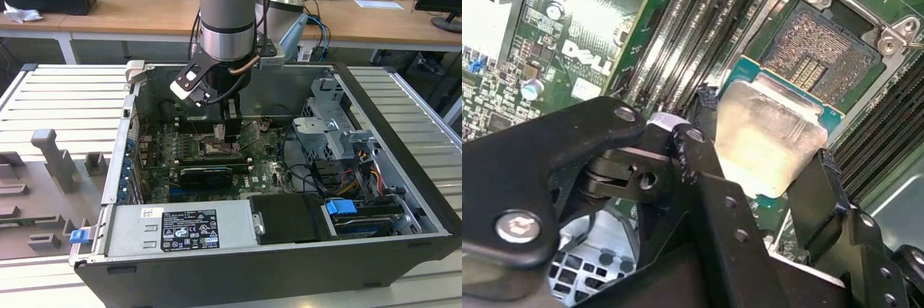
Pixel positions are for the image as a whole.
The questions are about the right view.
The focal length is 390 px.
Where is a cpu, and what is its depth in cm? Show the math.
Location: (766, 134)
Endpoints: (717, 108), (807, 160)
Size in pixels = √((807 - 717)² + (160 - 108)²) = 104 px
Physical size ≈ 4.0 cm
Distance from the camera = focal length × physical size / size in pixels = 390 × 4.0 / 104 = 15.0 cm
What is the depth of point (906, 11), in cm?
18.4
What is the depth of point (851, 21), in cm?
18.5
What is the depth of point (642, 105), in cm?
20.7
